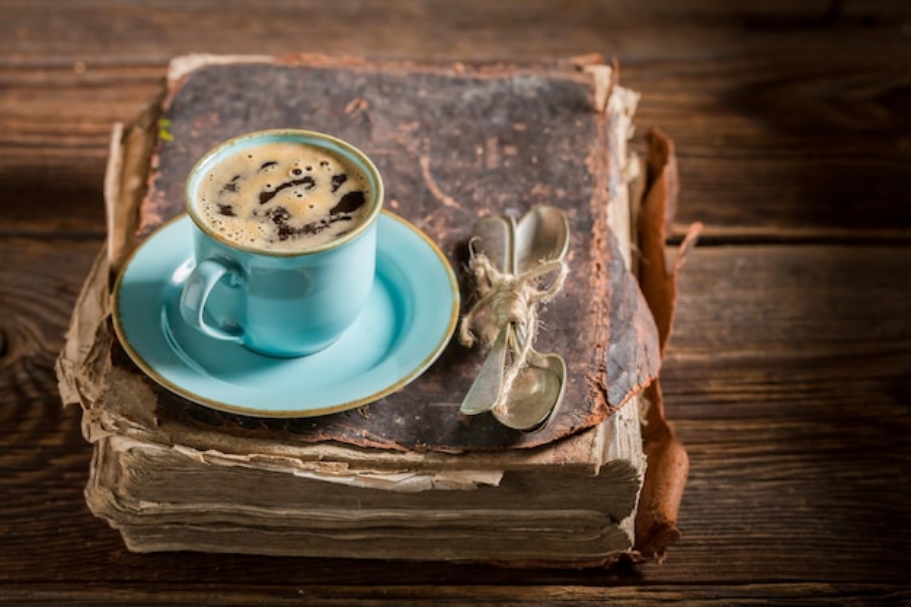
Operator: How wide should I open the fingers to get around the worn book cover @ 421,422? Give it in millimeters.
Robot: 190
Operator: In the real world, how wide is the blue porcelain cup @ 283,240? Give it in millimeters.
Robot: 65
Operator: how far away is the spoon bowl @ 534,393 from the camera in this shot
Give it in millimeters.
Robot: 667
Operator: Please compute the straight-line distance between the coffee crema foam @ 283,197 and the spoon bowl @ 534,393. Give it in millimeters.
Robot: 111
